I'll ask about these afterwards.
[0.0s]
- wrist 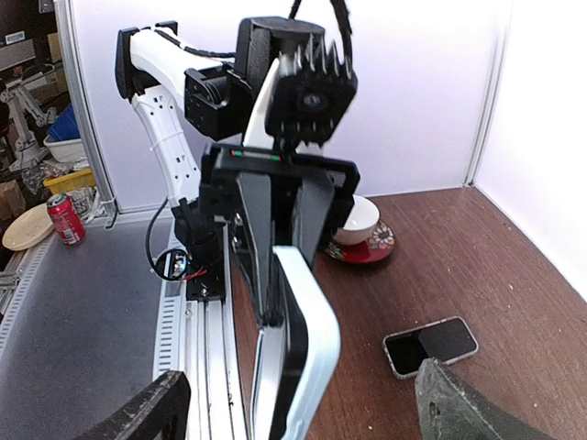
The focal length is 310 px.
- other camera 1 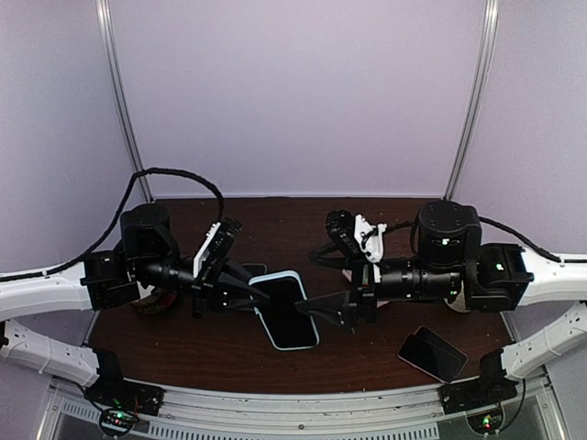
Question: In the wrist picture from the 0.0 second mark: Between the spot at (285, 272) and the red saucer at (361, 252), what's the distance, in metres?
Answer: 0.473

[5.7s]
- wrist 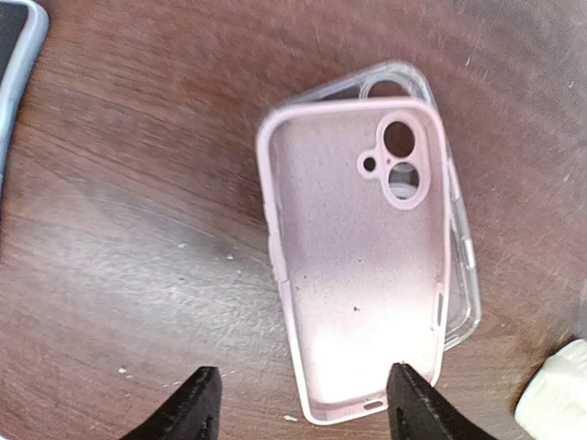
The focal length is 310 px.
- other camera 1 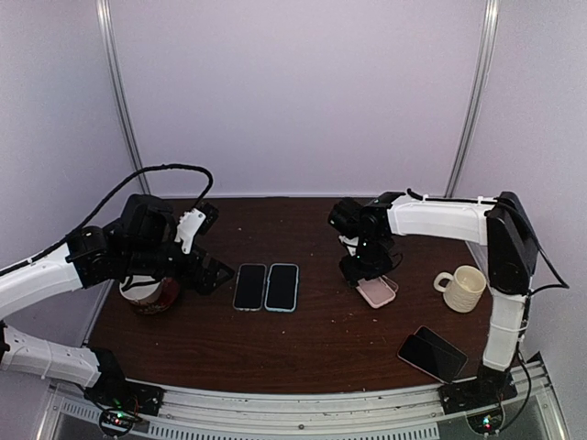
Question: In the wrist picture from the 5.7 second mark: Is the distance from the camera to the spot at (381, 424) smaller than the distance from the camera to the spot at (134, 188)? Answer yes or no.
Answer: no

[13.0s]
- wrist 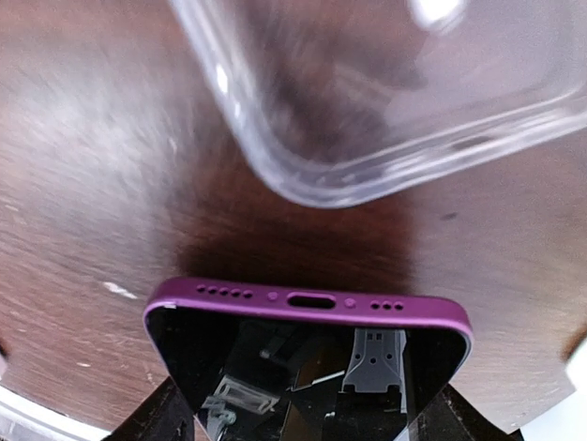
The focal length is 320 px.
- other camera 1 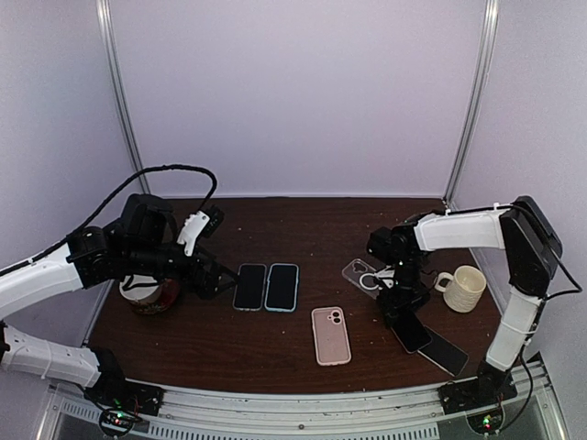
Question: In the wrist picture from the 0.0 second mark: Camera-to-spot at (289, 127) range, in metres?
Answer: 0.148

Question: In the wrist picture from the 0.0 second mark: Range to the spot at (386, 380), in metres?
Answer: 0.388

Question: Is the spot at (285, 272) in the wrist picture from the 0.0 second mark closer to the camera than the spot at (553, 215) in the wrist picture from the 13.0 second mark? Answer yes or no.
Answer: no

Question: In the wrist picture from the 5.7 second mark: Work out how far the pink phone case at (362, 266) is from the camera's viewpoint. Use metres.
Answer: 0.130

